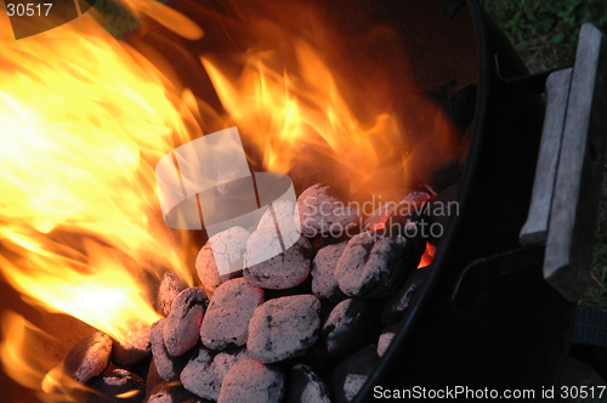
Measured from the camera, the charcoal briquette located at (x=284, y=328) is 33 centimeters away.
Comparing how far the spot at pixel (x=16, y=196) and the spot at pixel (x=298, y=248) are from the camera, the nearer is the spot at pixel (x=298, y=248).
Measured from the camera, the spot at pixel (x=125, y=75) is 47 centimeters away.
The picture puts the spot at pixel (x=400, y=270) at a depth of 32 centimeters.
